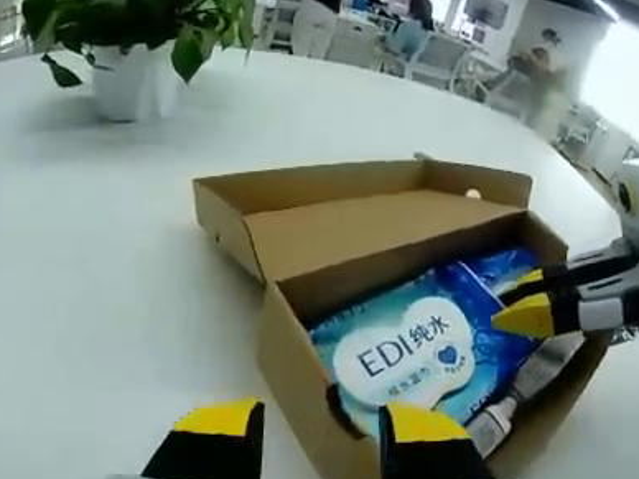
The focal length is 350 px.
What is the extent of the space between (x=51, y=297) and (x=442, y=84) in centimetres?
284.0

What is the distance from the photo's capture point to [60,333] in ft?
0.68

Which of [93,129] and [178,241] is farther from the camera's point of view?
[93,129]

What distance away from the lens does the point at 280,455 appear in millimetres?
190

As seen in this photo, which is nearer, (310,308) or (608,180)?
(310,308)

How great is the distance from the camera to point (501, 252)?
29.7 cm

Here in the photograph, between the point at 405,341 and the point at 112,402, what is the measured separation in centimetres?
20.6

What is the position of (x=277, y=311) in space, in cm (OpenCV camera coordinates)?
(-2.2, 3.8, 17.6)

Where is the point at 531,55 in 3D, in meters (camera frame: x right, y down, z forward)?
(1.588, -1.398, 1.986)

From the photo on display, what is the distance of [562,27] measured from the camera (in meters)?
3.50

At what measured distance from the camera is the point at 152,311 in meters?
0.24

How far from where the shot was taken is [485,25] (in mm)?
2764

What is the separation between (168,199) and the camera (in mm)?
345

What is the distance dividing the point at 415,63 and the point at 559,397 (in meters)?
2.56

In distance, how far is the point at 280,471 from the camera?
7.15 inches

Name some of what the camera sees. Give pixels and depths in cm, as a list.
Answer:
- potted plant (134, 7): 29.7 cm
- cardboard shoe box (307, 343): 15.5 cm
- blue wipes pack (402, 354): 21.8 cm

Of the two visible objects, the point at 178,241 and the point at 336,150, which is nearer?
the point at 178,241

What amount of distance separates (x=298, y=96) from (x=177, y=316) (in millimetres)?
534
